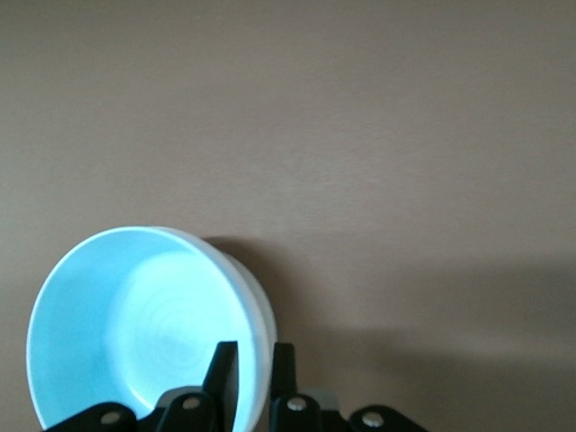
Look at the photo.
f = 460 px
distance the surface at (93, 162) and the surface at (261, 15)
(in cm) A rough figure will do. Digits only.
14
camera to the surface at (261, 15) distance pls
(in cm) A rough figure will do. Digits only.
25
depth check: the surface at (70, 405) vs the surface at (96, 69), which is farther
surface at (96, 69)
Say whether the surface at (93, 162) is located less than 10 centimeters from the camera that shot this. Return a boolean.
false
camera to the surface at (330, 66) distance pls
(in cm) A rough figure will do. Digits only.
24
